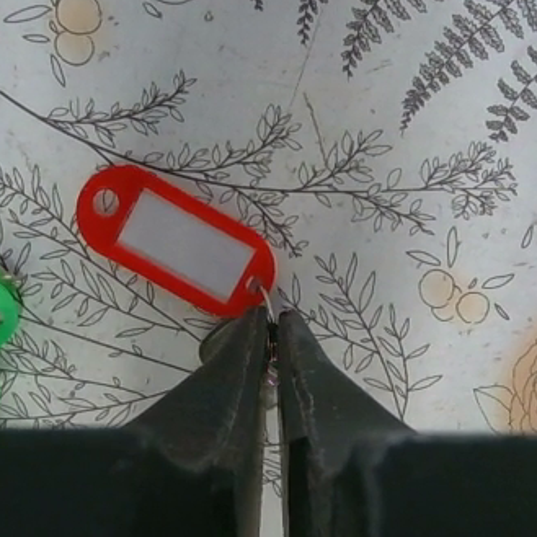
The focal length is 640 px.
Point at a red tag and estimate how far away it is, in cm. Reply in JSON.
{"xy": [136, 219], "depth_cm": 14.8}
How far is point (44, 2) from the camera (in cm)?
14.0
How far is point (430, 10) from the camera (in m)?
0.146
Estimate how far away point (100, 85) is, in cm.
14.4
